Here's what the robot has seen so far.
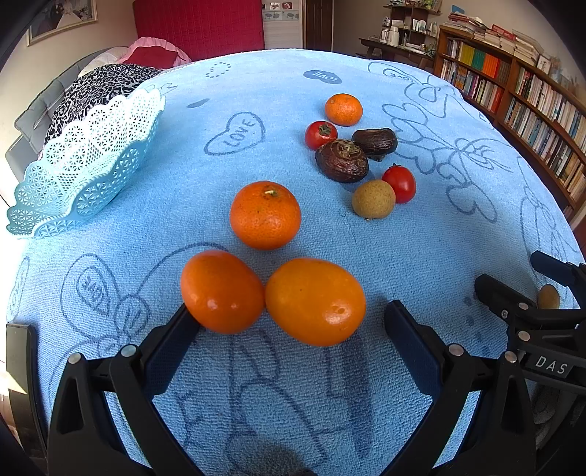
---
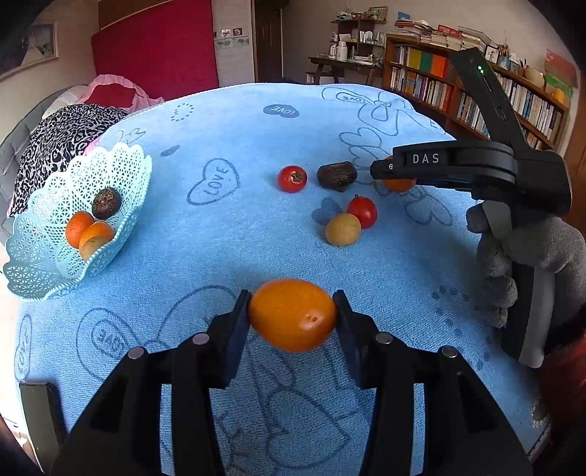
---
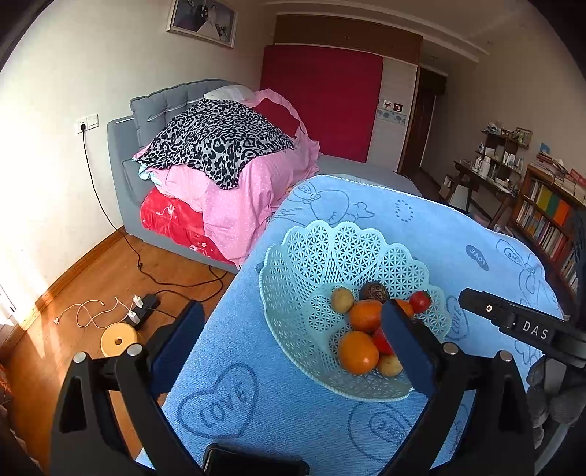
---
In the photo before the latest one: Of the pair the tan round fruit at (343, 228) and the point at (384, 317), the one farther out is the tan round fruit at (343, 228).
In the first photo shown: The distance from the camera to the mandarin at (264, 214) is 11.0 cm.
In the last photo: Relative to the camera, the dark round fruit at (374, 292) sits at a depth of 24.9 cm.
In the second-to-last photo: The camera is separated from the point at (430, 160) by 11.3 cm.
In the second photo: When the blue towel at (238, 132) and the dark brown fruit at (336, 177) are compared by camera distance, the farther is the blue towel.
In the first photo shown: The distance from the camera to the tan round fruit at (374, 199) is 12.8 cm.
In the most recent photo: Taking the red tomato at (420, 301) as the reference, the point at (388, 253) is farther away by 6.9 cm.
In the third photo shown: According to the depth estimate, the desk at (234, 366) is 17.7 cm from the camera.
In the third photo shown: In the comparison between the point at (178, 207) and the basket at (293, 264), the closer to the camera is the basket at (293, 264).
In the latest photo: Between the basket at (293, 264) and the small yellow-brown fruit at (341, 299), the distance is 6.7 cm.
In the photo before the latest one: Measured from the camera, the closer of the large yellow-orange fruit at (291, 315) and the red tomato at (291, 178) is the large yellow-orange fruit.
